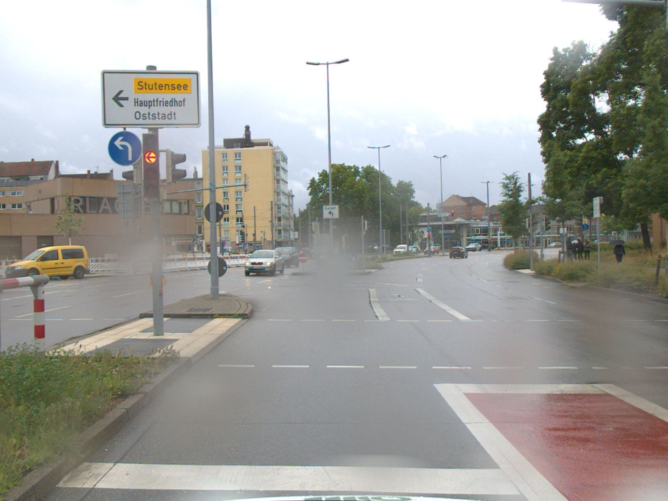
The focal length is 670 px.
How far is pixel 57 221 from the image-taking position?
55.9m

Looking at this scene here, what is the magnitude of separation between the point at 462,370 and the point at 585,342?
3.40m

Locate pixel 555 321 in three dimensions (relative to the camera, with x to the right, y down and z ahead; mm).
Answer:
(4658, 1427, 14280)

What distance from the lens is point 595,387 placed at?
755cm

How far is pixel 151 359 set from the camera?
8.50 m

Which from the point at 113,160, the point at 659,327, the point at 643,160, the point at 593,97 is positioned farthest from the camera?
the point at 593,97

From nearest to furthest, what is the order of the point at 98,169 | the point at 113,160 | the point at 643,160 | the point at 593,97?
the point at 98,169, the point at 113,160, the point at 643,160, the point at 593,97

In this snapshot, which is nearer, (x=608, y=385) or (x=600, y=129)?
(x=608, y=385)

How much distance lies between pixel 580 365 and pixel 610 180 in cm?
3901

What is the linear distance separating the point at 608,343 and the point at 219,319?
25.8 ft

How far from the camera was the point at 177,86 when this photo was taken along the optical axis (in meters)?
11.9

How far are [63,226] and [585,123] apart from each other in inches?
1528

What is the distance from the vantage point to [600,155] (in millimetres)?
45746

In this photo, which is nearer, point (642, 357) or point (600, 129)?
point (642, 357)

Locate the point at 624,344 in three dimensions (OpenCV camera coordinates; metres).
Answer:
(4.67, 1.44, 10.93)

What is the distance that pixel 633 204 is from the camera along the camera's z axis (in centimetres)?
2119

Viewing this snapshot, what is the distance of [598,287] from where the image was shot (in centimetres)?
2488

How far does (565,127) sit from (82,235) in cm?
3734

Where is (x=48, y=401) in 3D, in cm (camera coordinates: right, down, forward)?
(-231, 117, 543)

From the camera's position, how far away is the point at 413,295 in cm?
2231

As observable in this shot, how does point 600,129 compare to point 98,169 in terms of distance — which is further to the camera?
point 600,129

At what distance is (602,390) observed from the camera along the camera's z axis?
291 inches

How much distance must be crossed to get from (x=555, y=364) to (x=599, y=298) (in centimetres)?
1252
